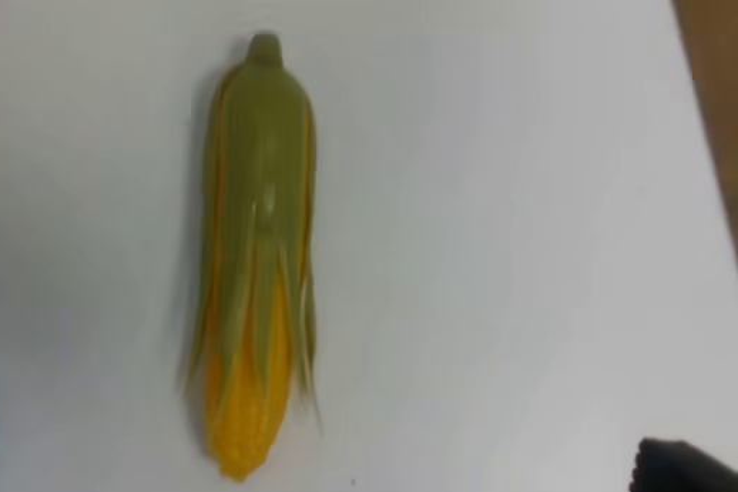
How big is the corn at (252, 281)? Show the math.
Real size ≈ 19.9 cm
Edge pixels: (248, 475), (259, 33)
Size in pixels = √((259 - 248)² + (475 - 33)²) = 442 px
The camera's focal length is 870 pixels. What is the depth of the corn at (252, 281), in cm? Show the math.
Depth = focal length × real size / size in pixels = 870 × 19.9 / 442 = 39.2 cm
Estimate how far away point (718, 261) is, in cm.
41.9
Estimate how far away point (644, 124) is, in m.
0.428
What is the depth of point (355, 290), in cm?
40.9
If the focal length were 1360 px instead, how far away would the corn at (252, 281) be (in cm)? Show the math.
Depth = focal length × real size / size in pixels = 1360 × 19.9 / 442 = 61.2 cm
